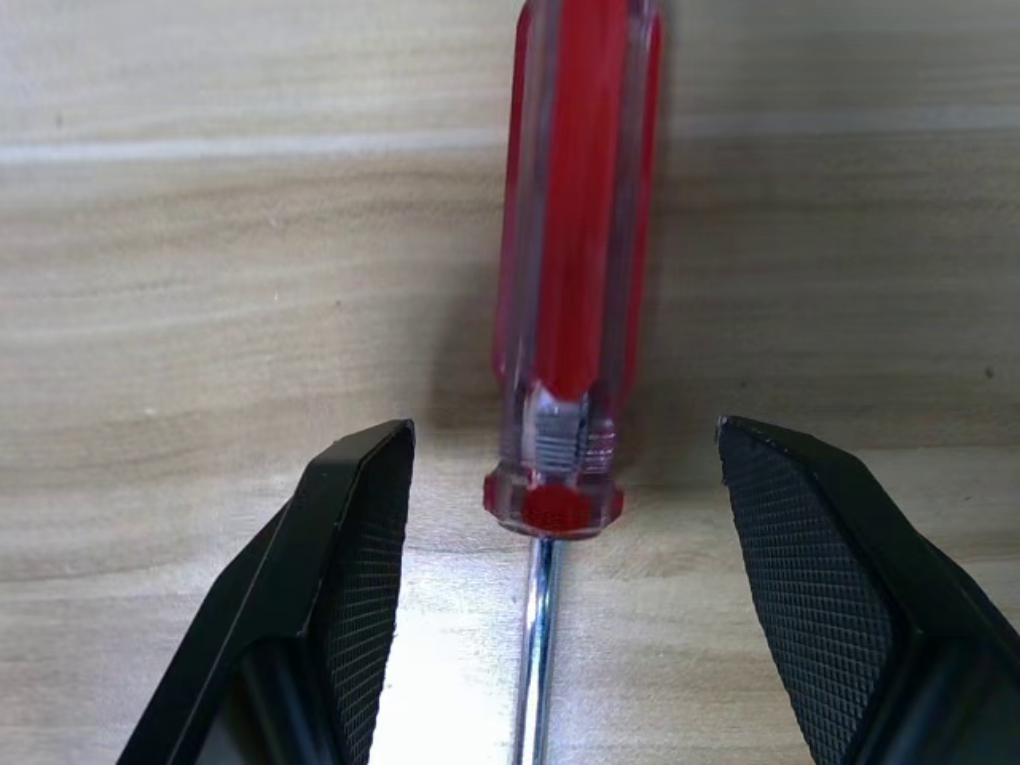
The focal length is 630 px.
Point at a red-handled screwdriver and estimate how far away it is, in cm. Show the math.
Position in the image: (574, 257)
Edge pixels: (498, 375), (630, 385)
Apparent size = √((630 − 498)² + (385 − 375)²) = 132 px
Real size ≈ 2.2 cm
Depth = focal length × real size / apparent size = 630 × 2.2 / 132 = 10.5 cm
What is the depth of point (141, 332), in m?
0.120
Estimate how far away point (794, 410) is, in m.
0.115
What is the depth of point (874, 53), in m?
0.112
